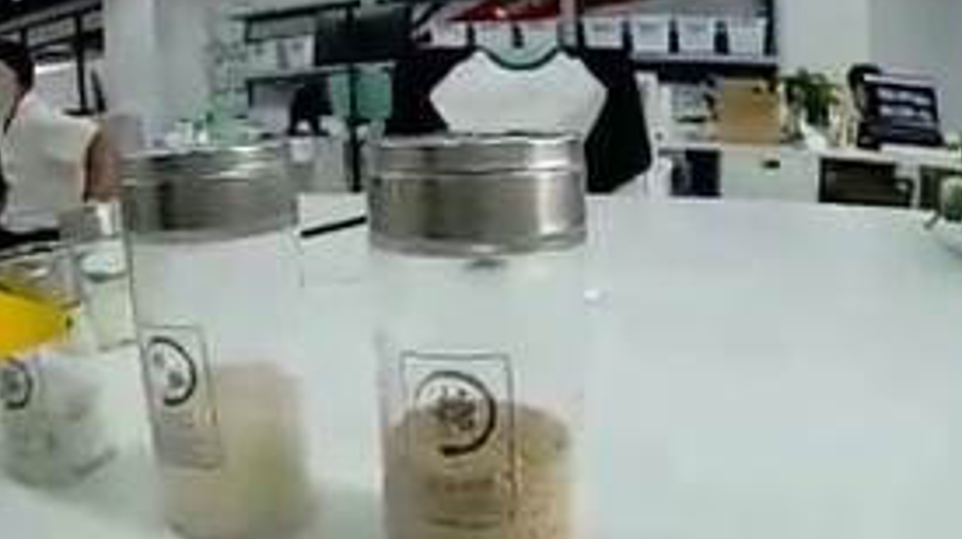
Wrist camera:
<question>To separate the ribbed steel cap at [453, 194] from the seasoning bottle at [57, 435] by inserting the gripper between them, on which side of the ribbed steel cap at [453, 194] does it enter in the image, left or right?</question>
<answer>left</answer>
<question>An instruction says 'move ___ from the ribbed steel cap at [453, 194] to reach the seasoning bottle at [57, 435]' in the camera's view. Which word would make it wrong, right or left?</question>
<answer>right</answer>
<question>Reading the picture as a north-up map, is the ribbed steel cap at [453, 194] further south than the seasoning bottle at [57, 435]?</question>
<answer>no</answer>
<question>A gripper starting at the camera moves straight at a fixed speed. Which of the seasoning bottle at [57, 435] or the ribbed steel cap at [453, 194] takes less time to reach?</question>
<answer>the ribbed steel cap</answer>
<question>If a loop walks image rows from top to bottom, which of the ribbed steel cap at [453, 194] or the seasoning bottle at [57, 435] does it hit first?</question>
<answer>the ribbed steel cap</answer>
